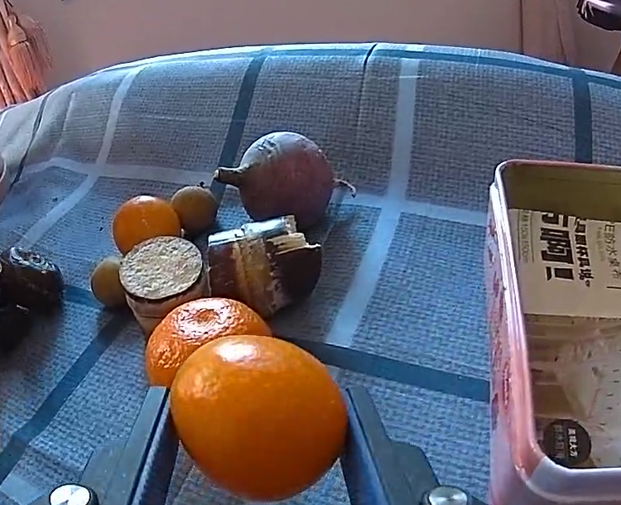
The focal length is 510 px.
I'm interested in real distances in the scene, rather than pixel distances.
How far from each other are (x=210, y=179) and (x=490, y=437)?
0.220 meters

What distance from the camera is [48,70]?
864 millimetres

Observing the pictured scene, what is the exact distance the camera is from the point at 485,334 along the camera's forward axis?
0.200 meters

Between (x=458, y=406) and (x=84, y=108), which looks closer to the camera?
(x=458, y=406)

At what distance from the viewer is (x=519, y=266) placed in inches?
8.57

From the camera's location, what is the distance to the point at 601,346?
18.2cm

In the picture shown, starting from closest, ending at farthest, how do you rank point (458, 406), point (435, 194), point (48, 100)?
point (458, 406) → point (435, 194) → point (48, 100)

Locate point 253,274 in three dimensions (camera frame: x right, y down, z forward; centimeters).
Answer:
(-2.3, 0.9, 20.3)

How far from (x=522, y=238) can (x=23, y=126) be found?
42.0 cm

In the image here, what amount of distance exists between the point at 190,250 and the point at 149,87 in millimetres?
192

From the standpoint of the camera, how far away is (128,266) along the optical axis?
20.4 centimetres

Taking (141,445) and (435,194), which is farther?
(435,194)

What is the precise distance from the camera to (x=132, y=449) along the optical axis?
88mm

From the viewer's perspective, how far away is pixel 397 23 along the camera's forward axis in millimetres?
1561

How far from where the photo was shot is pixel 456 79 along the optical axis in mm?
277

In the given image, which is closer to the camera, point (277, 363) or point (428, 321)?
point (277, 363)

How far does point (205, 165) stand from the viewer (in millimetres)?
311

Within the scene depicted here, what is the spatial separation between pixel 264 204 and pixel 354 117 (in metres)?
0.088

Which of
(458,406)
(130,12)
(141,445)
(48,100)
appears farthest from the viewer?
(130,12)

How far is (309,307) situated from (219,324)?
0.058 m

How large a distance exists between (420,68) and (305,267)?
15.7 centimetres

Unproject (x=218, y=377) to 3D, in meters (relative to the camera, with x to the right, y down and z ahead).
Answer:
(-0.019, 0.027, 0.104)

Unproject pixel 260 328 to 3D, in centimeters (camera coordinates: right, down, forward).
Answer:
(-1.7, 2.6, 17.5)
